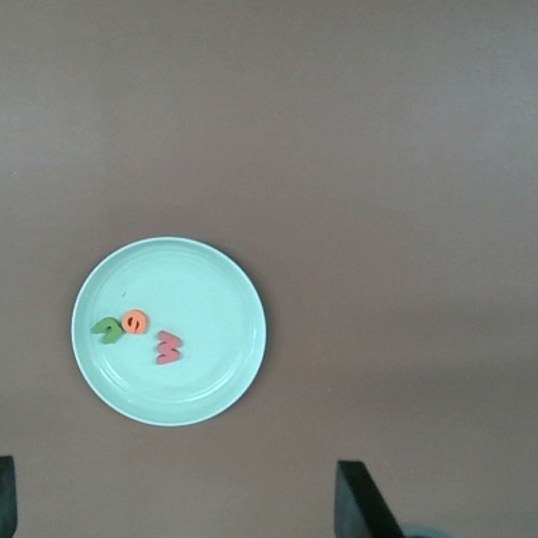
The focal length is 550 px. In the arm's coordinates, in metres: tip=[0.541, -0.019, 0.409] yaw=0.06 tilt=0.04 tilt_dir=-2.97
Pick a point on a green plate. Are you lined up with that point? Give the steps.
Green plate: pixel (213, 288)
Where the gripper would land: (216, 284)
Gap right in the image ≈ -0.003 m
Gap up in the image ≈ -0.003 m
Image right, in the arm's axes = (cos(yaw), sin(yaw)) = (cos(0.06), sin(0.06)) = (0.998, 0.060)
Image up, in the arm's axes = (-sin(yaw), cos(yaw)) = (-0.060, 0.998)
Move = gap right × image right + gap up × image up = -0.003 × (0.998, 0.060) + (-0.003) × (-0.060, 0.998) = (-0.003, -0.003) m
Goal = tip + move = (0.541, -0.019) + (-0.003, -0.003) = (0.538, -0.022) m
Length of the move = √((-0.003)² + (-0.003)²) = 0.004 m
Lined up (within 0.02 m)? 0.004 < 0.02, so yes
